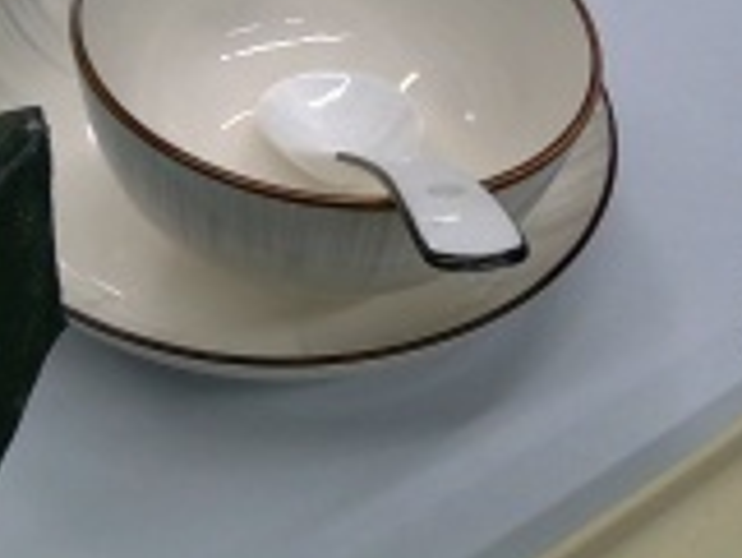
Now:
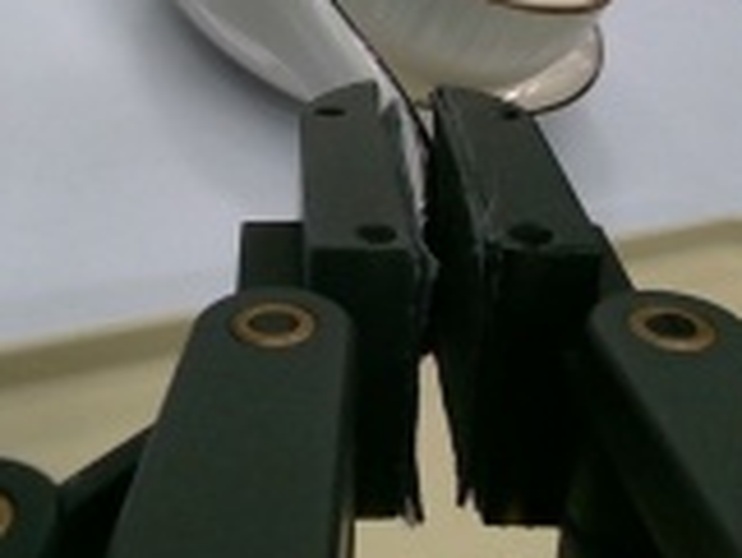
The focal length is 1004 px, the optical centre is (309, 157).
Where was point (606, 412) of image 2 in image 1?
on the gripper
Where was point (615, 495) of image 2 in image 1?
on the gripper
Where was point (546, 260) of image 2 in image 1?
on the gripper
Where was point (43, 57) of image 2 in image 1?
out of view
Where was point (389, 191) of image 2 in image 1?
on the gripper
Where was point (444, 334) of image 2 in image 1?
on the gripper
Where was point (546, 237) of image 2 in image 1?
on the gripper
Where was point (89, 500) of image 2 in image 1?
on the gripper
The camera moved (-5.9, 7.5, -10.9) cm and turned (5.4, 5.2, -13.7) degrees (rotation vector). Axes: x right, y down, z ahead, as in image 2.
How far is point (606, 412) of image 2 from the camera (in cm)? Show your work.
Match in image 1: it moves with the camera, so can't triangulate
Depth ≈ 7.2 cm
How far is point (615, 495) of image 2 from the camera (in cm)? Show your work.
Match in image 1: it moves with the camera, so can't triangulate
Depth ≈ 7.4 cm
